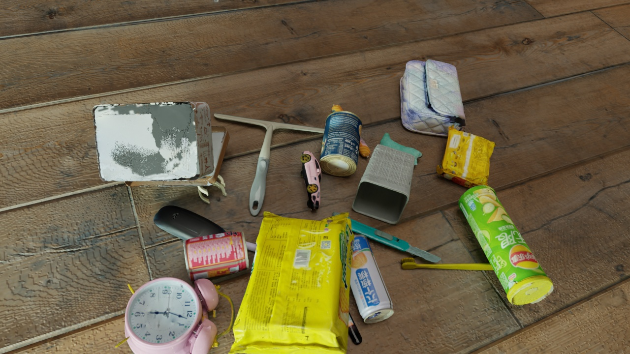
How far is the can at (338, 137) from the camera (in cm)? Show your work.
Opposite edges: (347, 111), (336, 176)
Physical size across the view ~ 13.0 cm
Size in the image = sqrt((347 - 336)**2 + (176 - 111)**2) = 66 px
Focal length ~ 450 px
Depth = focal length * physical size / size in the image = 450 * 13.0 / 66 = 88.6 cm
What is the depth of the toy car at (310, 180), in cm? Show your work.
Opposite edges: (310, 151), (311, 210)
Physical size across the view ~ 11.1 cm
Size in the image = sqrt((311 - 310)**2 + (210 - 151)**2) = 59 px
Depth = focal length * physical size / size in the image = 450 * 11.1 / 59 = 84.7 cm
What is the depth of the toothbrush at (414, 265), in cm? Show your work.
Opposite edges: (400, 263), (490, 264)
Physical size across the view ~ 15.8 cm
Size in the image = sqrt((490 - 400)**2 + (264 - 263)**2) = 90 px
Depth = focal length * physical size / size in the image = 450 * 15.8 / 90 = 79.0 cm
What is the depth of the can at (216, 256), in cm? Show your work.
Opposite edges: (185, 260), (247, 250)
Physical size across the view ~ 10.0 cm
Size in the image = sqrt((247 - 185)**2 + (260 - 250)**2) = 63 px
Depth = focal length * physical size / size in the image = 450 * 10.0 / 63 = 71.4 cm
